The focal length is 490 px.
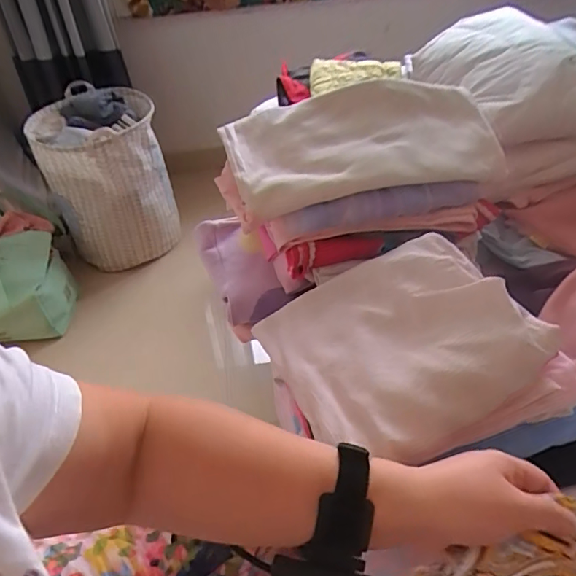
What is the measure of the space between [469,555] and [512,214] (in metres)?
0.665

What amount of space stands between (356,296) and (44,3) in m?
1.738

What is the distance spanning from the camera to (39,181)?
1.721 metres

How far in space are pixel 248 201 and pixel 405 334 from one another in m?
0.250

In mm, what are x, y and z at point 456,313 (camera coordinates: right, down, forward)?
(164, 24, 482)

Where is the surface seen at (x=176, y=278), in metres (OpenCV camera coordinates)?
(-0.383, -0.031, 1.706)

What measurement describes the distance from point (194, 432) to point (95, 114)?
1.438m

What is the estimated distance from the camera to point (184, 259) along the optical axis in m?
1.700

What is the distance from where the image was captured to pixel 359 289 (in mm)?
557

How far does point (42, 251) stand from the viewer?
4.698 ft

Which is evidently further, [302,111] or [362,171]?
[302,111]

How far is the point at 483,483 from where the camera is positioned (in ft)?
1.075

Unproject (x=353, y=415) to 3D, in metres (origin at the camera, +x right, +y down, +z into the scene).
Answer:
(0.058, 0.113, 0.441)

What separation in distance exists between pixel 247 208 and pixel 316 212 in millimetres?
85

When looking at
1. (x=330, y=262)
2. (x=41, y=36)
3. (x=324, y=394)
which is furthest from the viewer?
(x=41, y=36)

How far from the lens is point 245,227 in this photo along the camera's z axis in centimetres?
60.1

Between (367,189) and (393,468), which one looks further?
(367,189)

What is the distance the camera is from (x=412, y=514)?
32.1 cm

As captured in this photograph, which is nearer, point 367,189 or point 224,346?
point 367,189

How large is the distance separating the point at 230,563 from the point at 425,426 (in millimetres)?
256

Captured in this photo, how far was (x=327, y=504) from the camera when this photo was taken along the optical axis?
1.059 ft

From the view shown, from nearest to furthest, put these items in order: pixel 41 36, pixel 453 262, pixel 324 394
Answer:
pixel 324 394 → pixel 453 262 → pixel 41 36

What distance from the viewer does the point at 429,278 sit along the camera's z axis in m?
0.518
